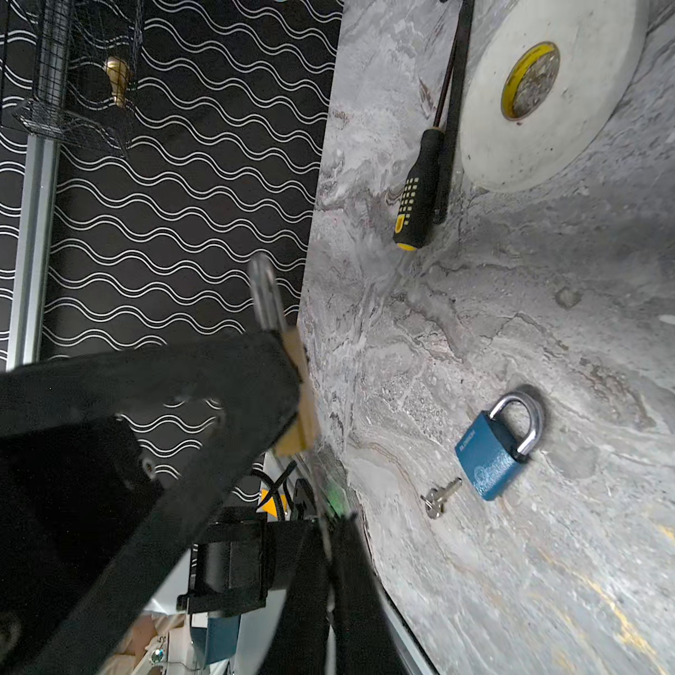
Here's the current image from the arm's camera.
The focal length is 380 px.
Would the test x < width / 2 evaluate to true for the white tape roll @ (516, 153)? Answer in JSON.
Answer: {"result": "no"}
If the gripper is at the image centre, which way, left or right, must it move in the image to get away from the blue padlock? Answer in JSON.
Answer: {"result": "left"}
